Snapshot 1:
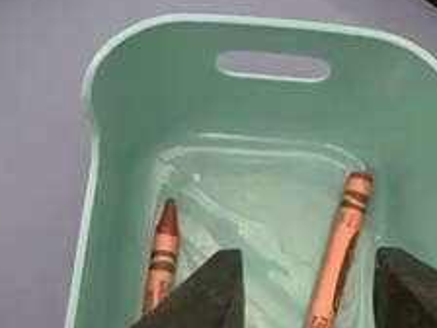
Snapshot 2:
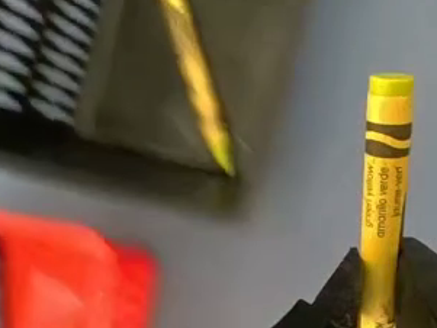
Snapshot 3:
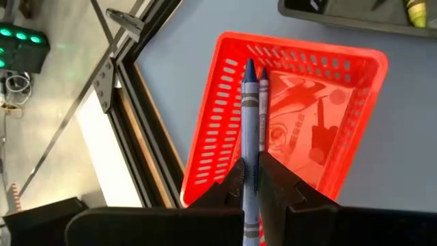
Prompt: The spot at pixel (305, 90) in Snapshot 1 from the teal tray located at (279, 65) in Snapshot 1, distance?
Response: 11 millimetres.

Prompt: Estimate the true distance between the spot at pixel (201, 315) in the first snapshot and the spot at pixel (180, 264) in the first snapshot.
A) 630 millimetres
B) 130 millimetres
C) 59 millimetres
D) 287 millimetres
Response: B

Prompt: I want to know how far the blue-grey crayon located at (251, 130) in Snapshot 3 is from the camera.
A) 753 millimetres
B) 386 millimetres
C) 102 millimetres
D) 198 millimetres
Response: C

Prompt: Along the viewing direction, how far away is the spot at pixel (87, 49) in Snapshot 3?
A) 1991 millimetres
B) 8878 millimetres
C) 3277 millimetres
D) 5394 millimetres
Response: A

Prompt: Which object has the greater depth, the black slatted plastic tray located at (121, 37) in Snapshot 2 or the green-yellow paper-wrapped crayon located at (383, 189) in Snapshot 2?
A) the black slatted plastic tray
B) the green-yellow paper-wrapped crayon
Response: A

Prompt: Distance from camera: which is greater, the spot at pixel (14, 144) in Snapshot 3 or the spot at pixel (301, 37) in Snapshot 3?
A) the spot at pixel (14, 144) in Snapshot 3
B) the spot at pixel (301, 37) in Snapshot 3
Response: A

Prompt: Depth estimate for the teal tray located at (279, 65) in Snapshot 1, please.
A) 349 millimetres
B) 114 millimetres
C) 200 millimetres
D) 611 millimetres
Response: C

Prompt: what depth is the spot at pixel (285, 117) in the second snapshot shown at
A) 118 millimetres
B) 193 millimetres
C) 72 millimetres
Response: B

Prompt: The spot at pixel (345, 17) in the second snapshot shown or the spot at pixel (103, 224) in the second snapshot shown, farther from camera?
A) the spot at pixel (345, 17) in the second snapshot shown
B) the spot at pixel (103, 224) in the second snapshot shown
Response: B

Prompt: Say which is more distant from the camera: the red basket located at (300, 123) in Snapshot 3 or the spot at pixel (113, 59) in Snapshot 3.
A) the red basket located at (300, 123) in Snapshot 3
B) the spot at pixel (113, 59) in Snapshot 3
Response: B

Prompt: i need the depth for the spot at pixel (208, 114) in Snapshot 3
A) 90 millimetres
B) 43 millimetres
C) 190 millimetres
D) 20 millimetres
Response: C

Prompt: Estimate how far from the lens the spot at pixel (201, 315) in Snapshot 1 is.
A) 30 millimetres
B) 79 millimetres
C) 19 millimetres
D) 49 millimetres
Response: B

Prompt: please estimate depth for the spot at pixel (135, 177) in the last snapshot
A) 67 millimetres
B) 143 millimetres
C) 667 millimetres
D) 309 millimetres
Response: D

